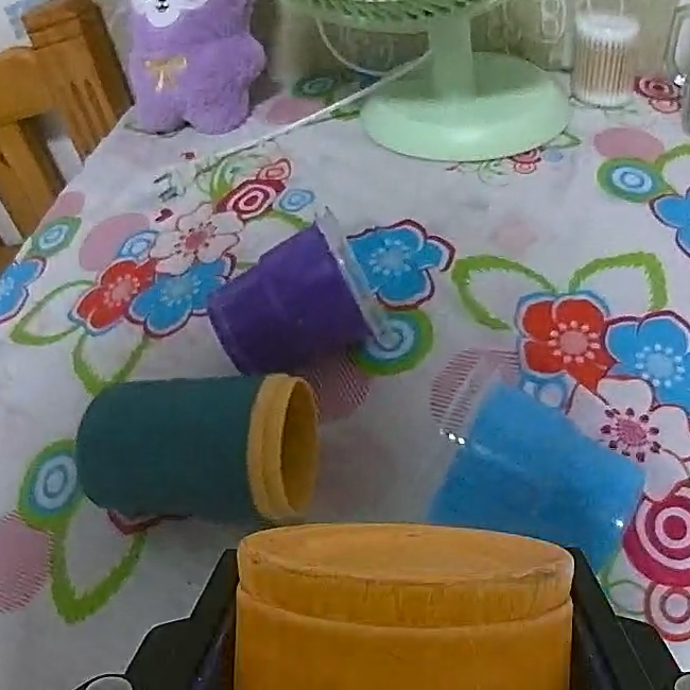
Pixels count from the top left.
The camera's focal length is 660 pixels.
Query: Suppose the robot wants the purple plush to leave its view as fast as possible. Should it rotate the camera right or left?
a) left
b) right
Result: b
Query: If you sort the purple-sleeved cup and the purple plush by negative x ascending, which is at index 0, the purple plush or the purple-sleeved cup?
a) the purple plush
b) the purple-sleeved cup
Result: b
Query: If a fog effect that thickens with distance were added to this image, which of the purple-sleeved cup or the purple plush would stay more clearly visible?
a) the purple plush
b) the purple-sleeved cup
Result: b
